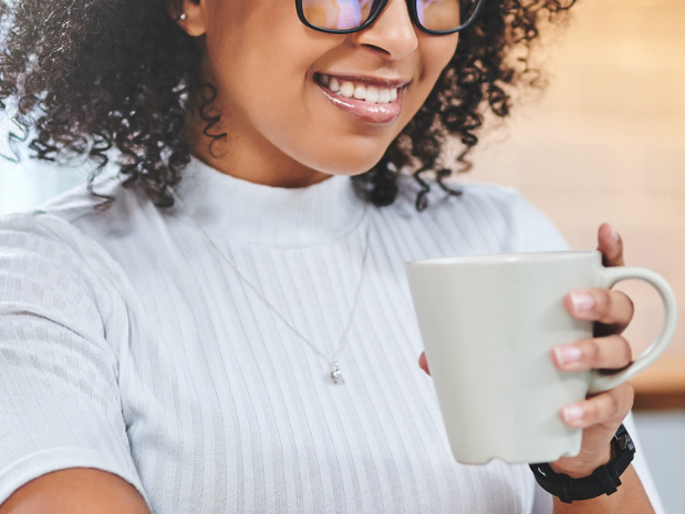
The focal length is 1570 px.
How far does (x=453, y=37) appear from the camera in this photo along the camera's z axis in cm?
122

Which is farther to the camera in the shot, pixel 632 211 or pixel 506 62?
pixel 632 211

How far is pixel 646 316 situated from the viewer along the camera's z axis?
280 centimetres

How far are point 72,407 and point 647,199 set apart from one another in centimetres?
202

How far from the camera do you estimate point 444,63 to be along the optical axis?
3.97ft

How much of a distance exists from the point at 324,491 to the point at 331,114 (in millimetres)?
271

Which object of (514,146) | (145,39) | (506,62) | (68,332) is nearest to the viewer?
(68,332)

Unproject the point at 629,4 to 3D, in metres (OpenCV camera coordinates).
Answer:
(0.52, -0.46, 2.85)

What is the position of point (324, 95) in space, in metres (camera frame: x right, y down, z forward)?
(-0.01, -0.12, 1.14)

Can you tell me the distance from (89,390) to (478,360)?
364 millimetres

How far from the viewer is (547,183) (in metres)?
2.76

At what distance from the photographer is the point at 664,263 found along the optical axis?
2899 millimetres

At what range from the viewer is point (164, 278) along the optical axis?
1.18 m

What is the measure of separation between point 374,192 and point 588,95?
1.51 m

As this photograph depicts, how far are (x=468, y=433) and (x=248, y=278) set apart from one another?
1.54 ft

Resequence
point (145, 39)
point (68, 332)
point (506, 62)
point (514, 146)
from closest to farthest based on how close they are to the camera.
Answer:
point (68, 332), point (145, 39), point (506, 62), point (514, 146)

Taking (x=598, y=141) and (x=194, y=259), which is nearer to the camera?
(x=194, y=259)

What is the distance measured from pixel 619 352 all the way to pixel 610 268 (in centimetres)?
4

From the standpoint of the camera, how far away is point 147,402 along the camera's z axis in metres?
1.10

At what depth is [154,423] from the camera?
1095 millimetres

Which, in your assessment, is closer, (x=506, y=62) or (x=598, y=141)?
(x=506, y=62)

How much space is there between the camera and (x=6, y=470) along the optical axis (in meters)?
0.95

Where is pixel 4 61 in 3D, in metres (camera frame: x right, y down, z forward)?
(-0.28, -0.16, 1.31)
